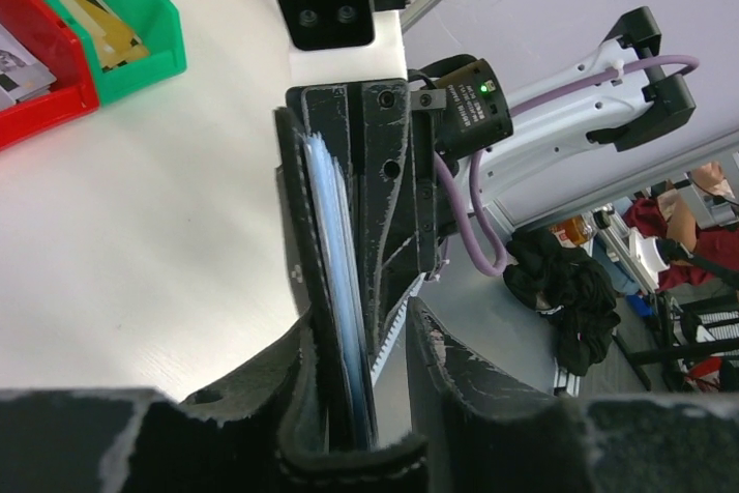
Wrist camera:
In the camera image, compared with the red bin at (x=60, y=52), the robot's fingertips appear lower.
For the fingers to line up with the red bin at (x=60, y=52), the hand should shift 27 cm to the left.
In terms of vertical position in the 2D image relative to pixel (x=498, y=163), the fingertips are further down.
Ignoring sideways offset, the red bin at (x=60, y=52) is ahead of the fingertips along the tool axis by 31 cm.
